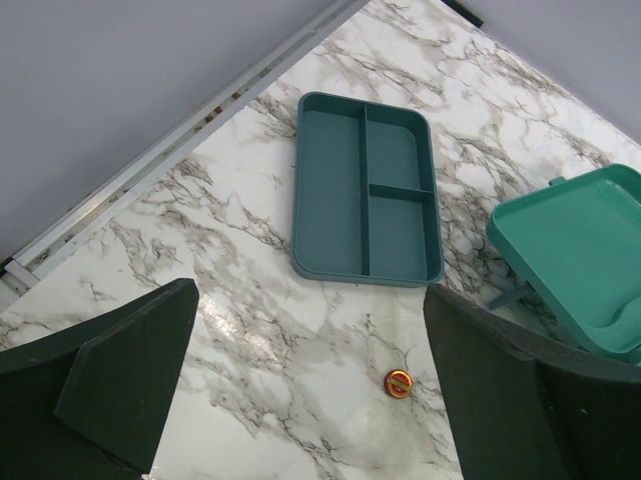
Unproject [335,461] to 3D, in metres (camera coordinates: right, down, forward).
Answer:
(0.010, 0.186, 0.334)

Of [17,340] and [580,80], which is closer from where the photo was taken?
[17,340]

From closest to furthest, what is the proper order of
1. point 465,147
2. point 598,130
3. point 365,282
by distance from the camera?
1. point 365,282
2. point 465,147
3. point 598,130

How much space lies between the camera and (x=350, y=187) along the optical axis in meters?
0.437

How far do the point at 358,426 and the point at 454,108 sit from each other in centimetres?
41.1

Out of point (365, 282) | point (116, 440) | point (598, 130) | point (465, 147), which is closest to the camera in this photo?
point (116, 440)

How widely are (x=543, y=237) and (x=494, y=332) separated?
1.126ft

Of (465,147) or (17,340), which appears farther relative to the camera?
(465,147)

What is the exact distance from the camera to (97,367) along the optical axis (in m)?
0.085

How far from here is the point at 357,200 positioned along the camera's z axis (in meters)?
0.433

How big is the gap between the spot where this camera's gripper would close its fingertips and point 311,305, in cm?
23.3

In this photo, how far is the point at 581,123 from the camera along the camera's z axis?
1.889 ft

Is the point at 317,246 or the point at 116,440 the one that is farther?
the point at 317,246

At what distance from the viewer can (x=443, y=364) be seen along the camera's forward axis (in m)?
0.124

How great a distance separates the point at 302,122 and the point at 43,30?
0.252 m

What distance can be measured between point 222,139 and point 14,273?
0.753 ft

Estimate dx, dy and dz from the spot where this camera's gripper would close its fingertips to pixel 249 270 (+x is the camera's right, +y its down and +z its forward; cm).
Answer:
(-6.4, 0.6, 22.7)

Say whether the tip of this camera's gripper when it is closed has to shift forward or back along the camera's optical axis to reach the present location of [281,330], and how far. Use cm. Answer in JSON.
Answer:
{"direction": "forward", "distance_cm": 21.4}

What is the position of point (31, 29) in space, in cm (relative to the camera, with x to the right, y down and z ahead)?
(-19.3, -14.2, 25.7)

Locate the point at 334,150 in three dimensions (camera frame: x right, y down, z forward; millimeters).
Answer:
(12, -108, 449)

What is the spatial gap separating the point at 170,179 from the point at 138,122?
0.072m

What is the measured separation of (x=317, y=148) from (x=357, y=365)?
0.239 metres

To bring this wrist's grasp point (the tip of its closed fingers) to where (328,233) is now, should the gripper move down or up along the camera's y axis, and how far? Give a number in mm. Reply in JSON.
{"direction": "up", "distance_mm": 31}

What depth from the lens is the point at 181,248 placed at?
1.207 feet

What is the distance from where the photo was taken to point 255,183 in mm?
411

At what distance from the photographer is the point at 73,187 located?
378mm

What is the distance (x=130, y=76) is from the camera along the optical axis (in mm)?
354
